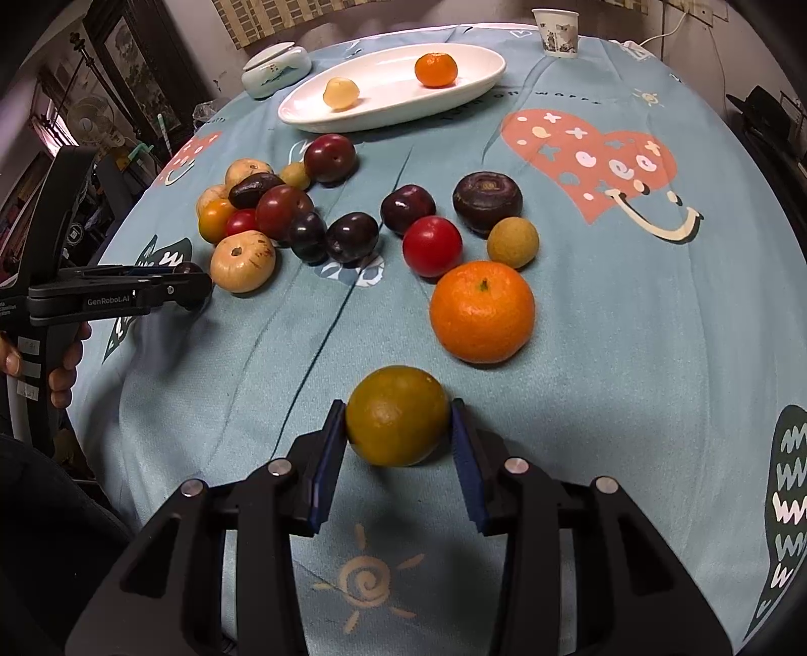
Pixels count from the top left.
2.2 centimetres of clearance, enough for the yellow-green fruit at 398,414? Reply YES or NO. NO
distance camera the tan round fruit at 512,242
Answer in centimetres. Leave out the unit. 13.8
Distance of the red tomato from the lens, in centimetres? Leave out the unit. 14.2
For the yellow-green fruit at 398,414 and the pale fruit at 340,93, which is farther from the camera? pale fruit
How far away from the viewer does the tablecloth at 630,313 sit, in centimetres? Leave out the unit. 12.5
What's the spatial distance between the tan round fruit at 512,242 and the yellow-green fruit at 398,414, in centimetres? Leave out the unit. 9.7
